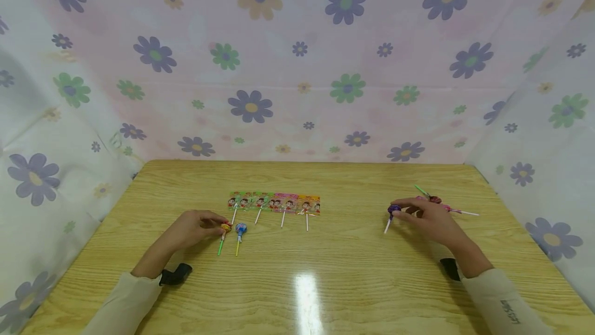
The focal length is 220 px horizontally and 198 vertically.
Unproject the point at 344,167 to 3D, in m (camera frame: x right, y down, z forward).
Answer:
(0.154, 0.000, 0.647)

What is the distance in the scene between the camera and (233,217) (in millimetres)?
525

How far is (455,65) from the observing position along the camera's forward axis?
0.42 meters

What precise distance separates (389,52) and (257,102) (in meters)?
0.28

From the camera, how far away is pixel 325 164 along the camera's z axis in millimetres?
657

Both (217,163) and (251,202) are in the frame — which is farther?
(217,163)

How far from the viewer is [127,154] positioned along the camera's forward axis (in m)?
0.59

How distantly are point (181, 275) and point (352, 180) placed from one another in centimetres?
47.1

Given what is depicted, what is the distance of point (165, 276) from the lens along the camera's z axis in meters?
0.39

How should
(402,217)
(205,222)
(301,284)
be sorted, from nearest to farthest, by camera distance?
(301,284), (402,217), (205,222)

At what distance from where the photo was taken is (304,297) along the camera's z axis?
40.8 cm

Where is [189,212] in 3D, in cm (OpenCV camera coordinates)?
(-20.6, 9.9, 43.8)

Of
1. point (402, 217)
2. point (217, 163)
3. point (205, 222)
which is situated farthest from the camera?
point (217, 163)

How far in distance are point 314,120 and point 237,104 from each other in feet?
0.60

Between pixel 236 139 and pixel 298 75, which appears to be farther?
pixel 236 139

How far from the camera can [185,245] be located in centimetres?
40.2

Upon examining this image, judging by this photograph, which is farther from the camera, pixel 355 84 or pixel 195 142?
pixel 195 142

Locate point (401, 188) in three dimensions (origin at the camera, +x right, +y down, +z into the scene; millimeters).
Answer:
(298, 62, 600)

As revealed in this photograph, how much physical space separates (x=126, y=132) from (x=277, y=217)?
1.538ft

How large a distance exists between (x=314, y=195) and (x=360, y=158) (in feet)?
0.63

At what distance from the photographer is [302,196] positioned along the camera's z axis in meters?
0.57

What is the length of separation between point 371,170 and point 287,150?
256mm

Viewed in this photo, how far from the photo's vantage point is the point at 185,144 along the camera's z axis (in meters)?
0.61
